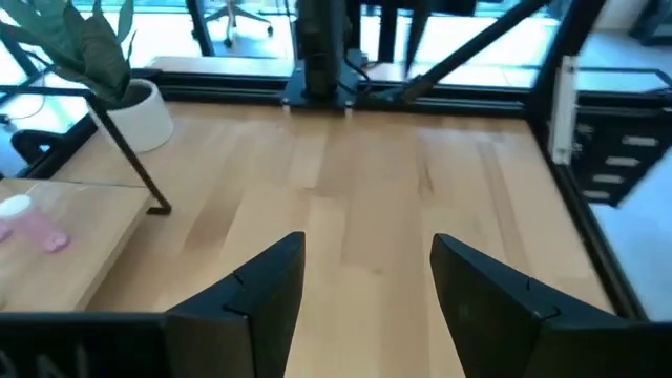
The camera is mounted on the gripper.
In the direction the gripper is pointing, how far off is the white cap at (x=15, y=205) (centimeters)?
18.4
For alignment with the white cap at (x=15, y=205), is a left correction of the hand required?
Yes.
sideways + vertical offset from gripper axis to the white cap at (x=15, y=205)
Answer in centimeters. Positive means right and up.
[-30.4, -5.9]
